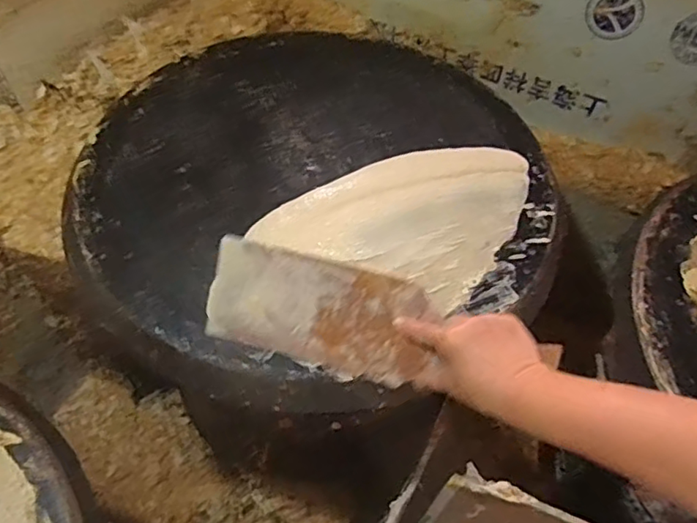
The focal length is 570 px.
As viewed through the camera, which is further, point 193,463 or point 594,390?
point 193,463

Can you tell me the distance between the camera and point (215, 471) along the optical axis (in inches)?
44.93

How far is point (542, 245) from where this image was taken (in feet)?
2.276

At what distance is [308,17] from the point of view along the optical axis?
43.22 inches

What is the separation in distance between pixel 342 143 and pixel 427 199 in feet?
0.488

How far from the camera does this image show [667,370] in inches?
23.94

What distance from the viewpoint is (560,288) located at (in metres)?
1.116

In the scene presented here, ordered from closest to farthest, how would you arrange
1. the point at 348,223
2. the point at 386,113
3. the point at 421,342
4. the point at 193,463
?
the point at 421,342
the point at 348,223
the point at 386,113
the point at 193,463

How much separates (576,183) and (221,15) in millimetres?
734

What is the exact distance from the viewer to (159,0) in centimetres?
108.0

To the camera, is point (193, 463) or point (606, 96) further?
point (193, 463)

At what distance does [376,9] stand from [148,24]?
0.424 m

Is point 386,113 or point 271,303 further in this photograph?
point 386,113

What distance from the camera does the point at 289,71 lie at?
0.834 metres

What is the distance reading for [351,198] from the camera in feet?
2.273

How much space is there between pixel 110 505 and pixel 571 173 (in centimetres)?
105.6

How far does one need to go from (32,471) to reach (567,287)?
938 millimetres

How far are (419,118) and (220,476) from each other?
0.796 m

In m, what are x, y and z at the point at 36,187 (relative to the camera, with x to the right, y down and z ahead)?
(-0.451, -0.106, 0.826)

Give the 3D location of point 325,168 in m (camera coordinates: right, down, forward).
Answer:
(-0.030, -0.119, 0.736)

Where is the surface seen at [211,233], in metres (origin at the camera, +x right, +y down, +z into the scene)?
(-0.157, -0.032, 0.659)

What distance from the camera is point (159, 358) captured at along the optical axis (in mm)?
607

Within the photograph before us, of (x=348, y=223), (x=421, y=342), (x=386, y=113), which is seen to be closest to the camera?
(x=421, y=342)
